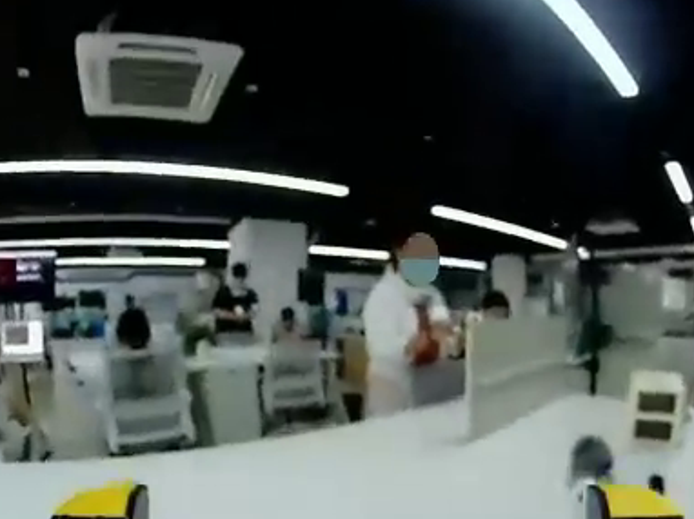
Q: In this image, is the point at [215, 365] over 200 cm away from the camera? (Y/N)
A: Y.
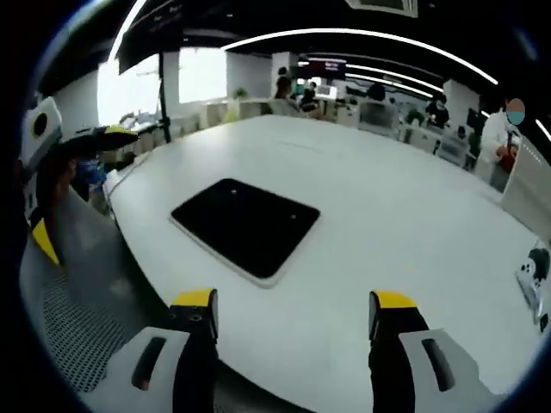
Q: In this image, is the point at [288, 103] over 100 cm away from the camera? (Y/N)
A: Y.
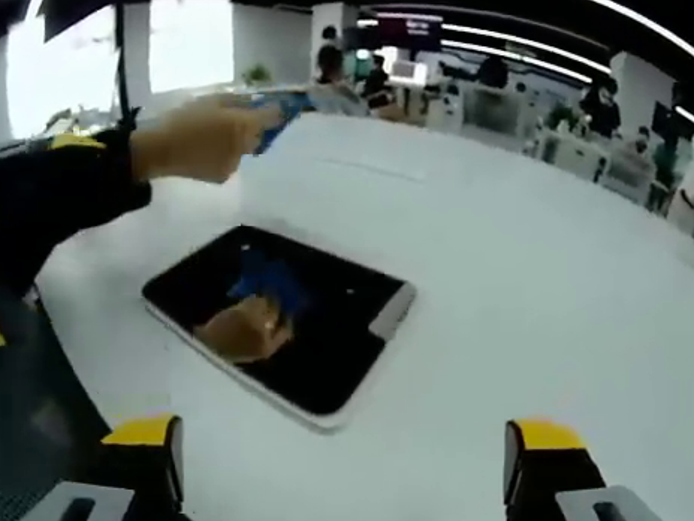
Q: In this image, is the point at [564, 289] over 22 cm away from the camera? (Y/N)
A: Y.
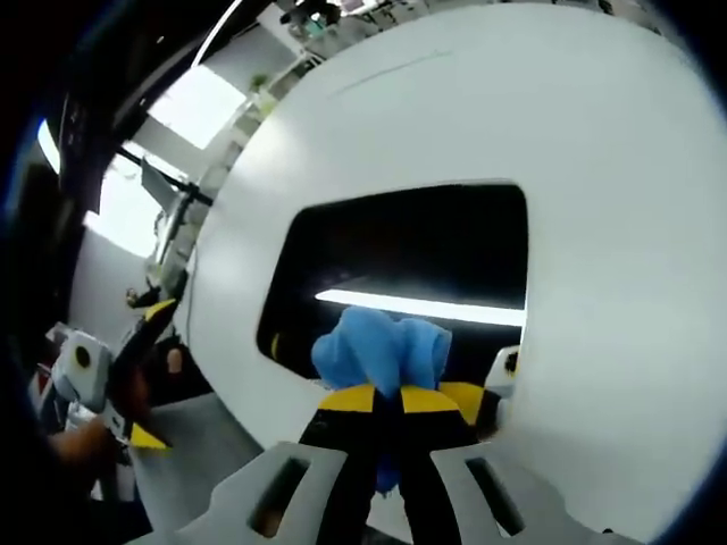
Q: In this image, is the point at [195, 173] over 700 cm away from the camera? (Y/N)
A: N.
